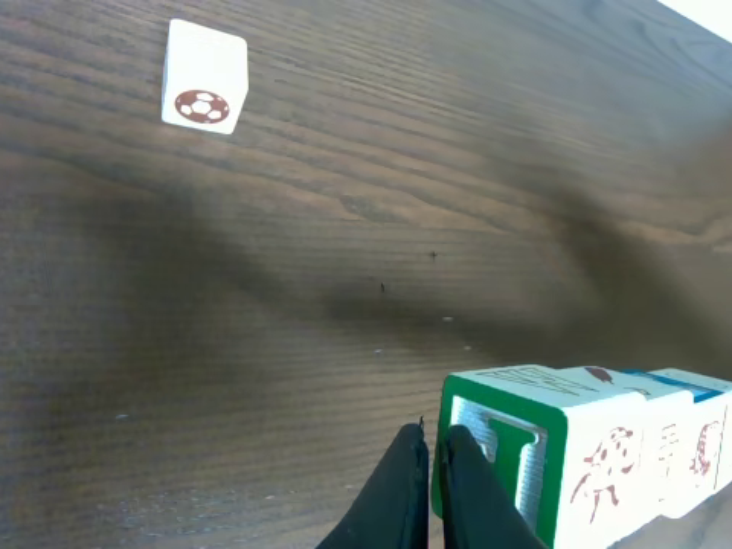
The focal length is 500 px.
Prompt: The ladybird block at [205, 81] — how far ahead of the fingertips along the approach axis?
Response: About 13.8 cm.

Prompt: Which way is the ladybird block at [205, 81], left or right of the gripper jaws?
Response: left

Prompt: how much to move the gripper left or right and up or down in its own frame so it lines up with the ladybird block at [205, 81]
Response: Left 9.2 cm; up 5.6 cm.

